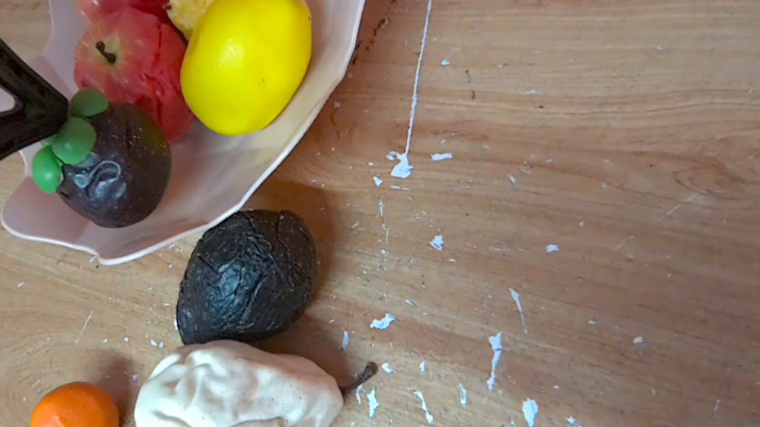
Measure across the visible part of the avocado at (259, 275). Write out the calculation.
Real span ~ 6.3 cm
Endpoints: (184, 278), (316, 273)
Span in pixels = sqrt((316 - 184)**2 + (278 - 273)**2) = 132 px
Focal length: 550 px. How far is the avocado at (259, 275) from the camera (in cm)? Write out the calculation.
Distance = focal length * real span / span in pixels = 550 * 6.3 / 132 = 26.2 cm
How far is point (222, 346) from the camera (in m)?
0.245
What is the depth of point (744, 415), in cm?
19.8
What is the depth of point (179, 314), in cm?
27.4
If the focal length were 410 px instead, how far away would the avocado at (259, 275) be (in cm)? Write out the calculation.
Distance = focal length * real span / span in pixels = 410 * 6.3 / 132 = 19.6 cm
